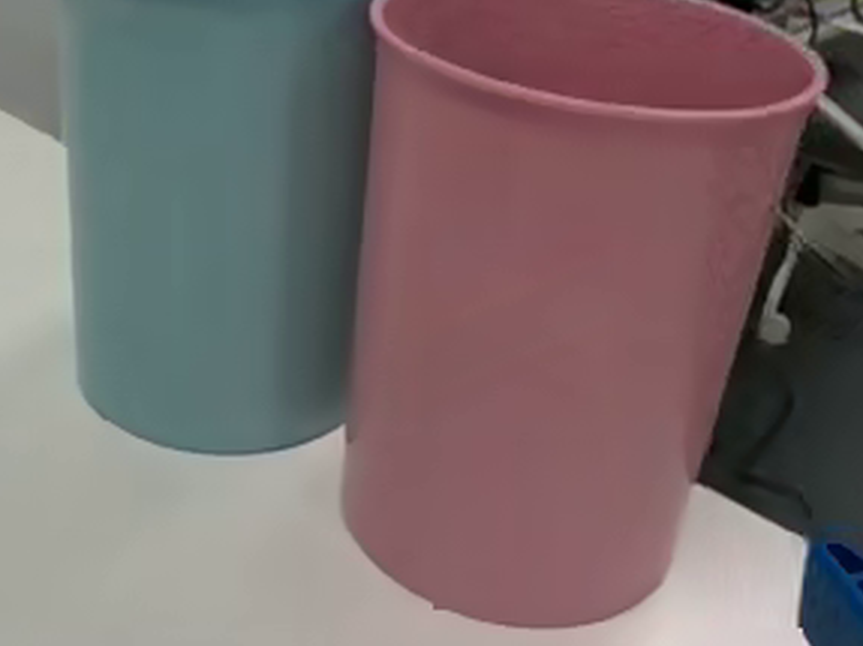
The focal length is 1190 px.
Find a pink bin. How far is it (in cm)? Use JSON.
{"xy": [563, 247], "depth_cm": 38.5}
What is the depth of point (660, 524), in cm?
46.2
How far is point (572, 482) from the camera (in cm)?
43.1
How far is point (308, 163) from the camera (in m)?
0.484
